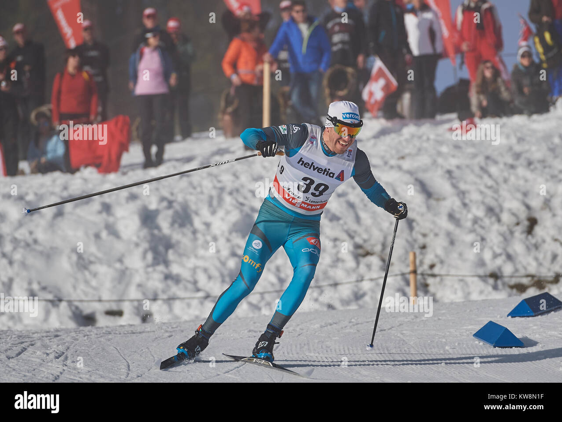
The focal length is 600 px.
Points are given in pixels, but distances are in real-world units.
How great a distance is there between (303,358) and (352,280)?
4053 millimetres

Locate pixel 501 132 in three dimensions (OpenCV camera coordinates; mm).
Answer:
(4561, -1628, 12523)

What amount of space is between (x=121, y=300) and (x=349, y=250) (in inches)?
135

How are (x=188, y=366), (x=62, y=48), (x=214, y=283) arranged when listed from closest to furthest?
(x=188, y=366) < (x=214, y=283) < (x=62, y=48)

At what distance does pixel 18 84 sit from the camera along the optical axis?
1198 centimetres

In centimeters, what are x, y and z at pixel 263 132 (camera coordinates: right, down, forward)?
(-13, -58, 444)

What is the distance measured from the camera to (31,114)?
1193 cm

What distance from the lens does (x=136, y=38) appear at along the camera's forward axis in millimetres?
11756

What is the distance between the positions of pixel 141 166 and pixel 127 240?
3.01 meters

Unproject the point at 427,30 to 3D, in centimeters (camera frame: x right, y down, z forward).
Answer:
(320, -395, 1322)

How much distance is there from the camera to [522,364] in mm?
4760

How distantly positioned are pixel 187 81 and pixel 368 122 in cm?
415

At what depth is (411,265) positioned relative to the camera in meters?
7.90

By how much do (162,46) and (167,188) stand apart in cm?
322

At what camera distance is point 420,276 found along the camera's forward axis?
29.3 feet

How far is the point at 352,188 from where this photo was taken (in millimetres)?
10496

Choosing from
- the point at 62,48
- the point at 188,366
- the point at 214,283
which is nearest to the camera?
the point at 188,366

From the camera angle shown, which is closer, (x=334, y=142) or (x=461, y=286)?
(x=334, y=142)

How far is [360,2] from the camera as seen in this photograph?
512 inches

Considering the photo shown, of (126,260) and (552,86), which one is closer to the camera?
(126,260)

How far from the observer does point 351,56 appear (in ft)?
41.7

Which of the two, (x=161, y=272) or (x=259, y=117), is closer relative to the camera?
(x=161, y=272)
